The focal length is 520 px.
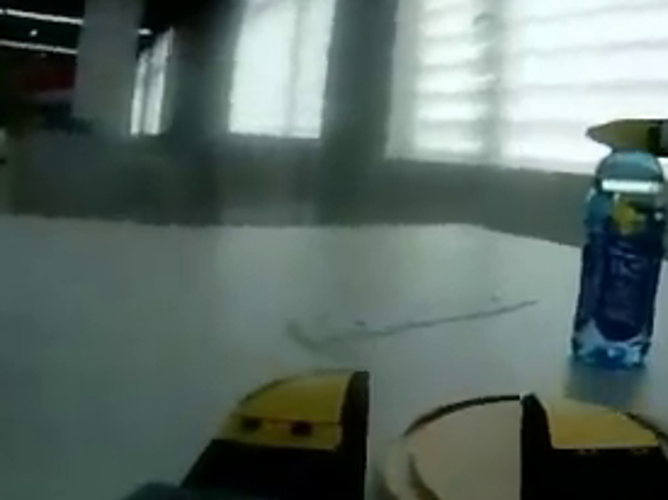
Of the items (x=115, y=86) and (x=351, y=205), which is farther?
(x=115, y=86)

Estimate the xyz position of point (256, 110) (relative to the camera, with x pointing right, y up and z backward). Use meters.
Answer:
(-0.597, 1.002, -3.675)

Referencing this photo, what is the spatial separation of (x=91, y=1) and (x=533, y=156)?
4.755 metres

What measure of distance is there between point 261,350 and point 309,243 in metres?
0.517

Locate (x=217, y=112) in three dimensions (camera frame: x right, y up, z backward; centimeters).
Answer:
(-107.3, 117.2, -440.0)

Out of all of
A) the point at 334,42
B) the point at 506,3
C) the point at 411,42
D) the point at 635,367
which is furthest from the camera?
the point at 334,42

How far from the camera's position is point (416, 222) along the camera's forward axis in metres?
2.177

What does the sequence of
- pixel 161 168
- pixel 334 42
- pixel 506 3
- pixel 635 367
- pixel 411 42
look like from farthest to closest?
pixel 334 42, pixel 411 42, pixel 506 3, pixel 161 168, pixel 635 367

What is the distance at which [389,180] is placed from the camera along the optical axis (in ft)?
7.673

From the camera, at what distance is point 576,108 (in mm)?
1482

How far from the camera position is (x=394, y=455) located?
0.836 feet

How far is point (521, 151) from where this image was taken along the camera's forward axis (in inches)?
66.66

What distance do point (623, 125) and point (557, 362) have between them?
205 millimetres

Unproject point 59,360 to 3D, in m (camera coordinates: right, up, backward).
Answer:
(-0.208, -0.090, -0.340)

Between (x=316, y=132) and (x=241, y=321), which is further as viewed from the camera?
(x=316, y=132)

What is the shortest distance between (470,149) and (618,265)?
5.338ft

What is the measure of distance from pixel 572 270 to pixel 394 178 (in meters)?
1.588

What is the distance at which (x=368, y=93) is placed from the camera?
247.9cm

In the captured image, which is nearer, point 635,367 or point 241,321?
point 635,367

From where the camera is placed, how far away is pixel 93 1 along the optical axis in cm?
441.1

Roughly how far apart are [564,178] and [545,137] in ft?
0.548

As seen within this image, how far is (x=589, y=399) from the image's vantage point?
0.323 metres

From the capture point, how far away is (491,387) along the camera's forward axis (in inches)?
14.10
